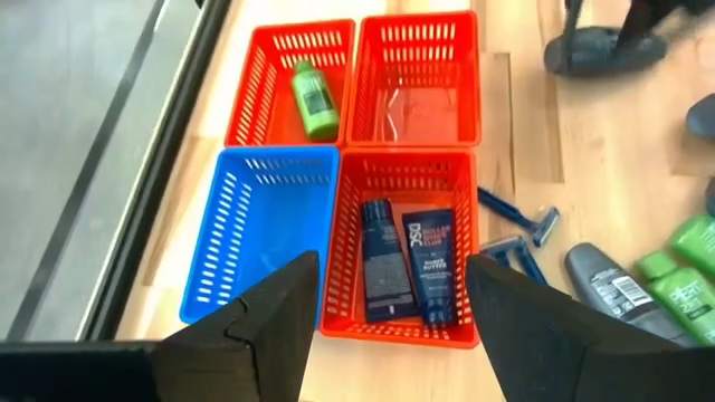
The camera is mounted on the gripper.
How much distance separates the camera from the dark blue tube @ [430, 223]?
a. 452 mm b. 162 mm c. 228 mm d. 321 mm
d
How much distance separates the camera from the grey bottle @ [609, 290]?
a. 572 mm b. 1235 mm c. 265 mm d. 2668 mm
c
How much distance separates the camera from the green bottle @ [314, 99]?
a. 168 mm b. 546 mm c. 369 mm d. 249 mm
c
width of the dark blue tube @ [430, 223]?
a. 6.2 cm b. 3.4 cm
b
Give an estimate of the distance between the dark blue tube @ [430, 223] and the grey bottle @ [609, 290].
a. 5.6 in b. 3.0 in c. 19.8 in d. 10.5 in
a
